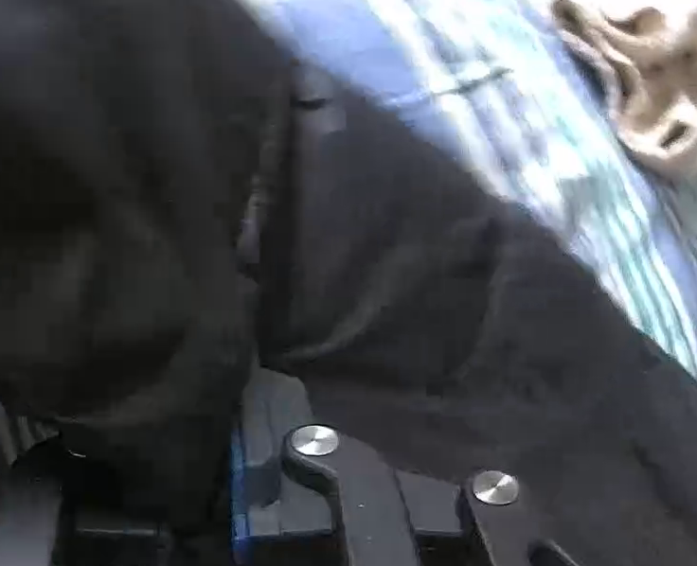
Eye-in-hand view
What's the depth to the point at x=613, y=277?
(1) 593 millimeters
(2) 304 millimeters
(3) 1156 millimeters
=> 2
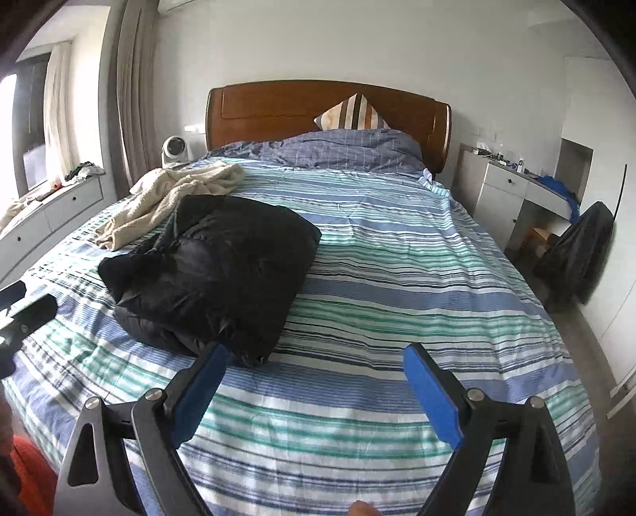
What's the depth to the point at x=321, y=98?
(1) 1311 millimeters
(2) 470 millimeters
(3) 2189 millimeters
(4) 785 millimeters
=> 1
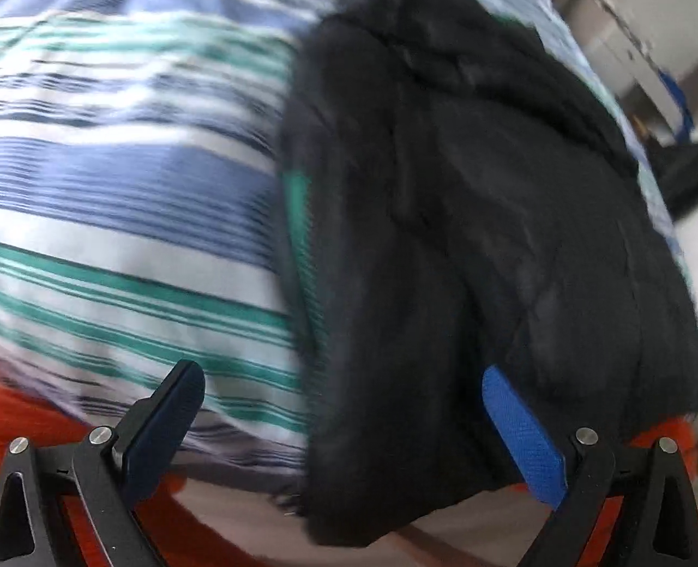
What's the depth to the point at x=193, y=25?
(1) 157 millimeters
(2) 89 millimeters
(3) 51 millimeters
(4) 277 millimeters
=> 1
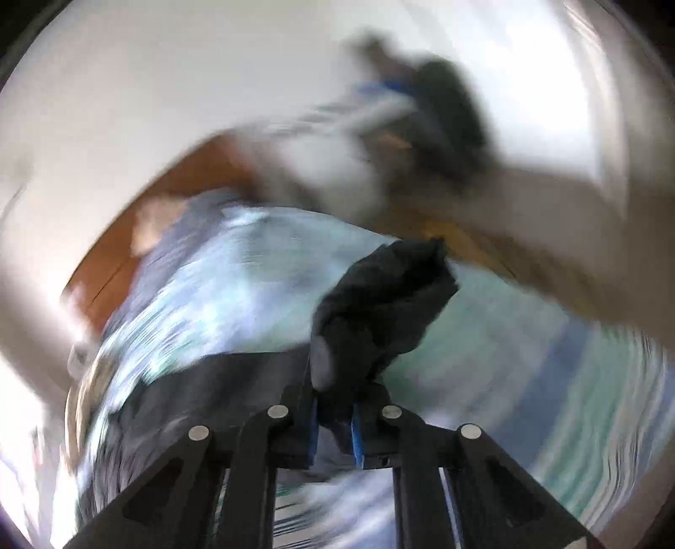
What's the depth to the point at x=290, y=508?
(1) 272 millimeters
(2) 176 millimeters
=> 2
